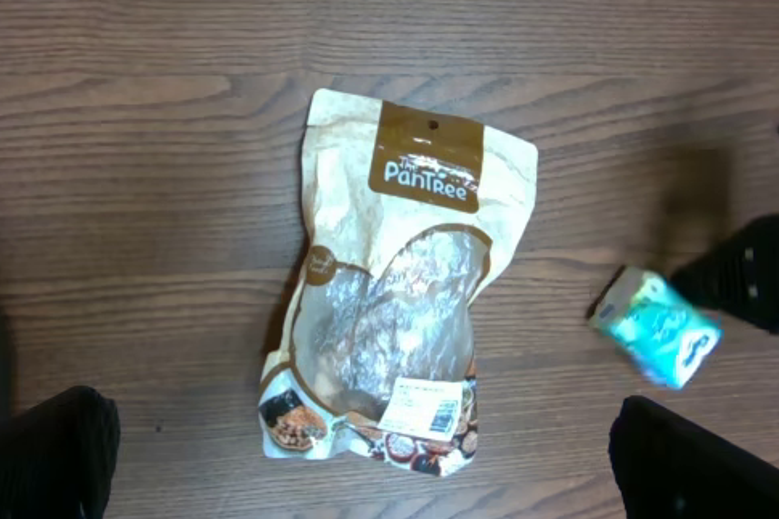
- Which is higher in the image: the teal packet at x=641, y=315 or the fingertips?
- The teal packet at x=641, y=315 is higher in the image.
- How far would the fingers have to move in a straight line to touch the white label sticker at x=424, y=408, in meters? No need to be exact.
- Looks like 0.23 m.
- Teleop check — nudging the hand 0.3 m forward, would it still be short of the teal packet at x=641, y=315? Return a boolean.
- false
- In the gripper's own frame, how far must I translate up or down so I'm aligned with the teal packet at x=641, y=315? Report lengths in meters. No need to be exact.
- Move the gripper 0.12 m down.
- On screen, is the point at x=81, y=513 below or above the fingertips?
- The point at x=81, y=513 appears below the fingertips in the picture.
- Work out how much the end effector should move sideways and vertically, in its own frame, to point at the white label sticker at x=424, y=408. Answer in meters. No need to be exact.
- You'd move 0.04 m right and 0.16 m down.
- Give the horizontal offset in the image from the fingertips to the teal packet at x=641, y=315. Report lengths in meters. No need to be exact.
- Estimate: 0.18 m right.
